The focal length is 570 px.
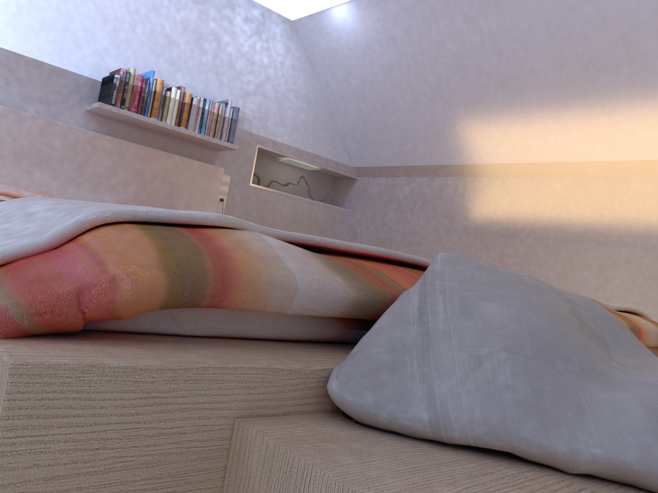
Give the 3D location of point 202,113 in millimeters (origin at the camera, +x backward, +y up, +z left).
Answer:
(-3598, 842, 801)

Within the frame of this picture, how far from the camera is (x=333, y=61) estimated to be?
4173 mm

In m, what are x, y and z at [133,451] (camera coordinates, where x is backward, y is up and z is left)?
(-0.51, -0.18, 0.17)

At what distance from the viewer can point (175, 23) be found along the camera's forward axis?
3637 millimetres

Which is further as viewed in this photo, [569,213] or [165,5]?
[165,5]

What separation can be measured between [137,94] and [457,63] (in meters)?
1.92

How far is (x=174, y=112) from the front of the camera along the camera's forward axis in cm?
348

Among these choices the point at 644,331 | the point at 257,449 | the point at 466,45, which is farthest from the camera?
the point at 466,45

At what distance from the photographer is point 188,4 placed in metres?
3.68

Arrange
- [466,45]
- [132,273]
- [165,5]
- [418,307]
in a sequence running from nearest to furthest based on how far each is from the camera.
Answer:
1. [132,273]
2. [418,307]
3. [466,45]
4. [165,5]

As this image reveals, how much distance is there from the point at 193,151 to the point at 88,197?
0.78m

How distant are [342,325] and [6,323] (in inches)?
17.7

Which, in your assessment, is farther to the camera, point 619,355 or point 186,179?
point 186,179

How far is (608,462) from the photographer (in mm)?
556

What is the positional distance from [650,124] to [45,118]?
10.4 feet

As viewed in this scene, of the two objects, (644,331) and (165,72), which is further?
(165,72)

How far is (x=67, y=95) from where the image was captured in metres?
3.26

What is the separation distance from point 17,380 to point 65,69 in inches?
128

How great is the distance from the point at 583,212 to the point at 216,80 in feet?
8.16

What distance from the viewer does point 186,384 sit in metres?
0.53

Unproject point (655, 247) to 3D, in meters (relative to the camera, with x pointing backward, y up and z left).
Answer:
(-2.98, -0.01, -1.71)

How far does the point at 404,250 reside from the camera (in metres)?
4.27

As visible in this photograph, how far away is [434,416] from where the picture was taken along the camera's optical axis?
59 cm
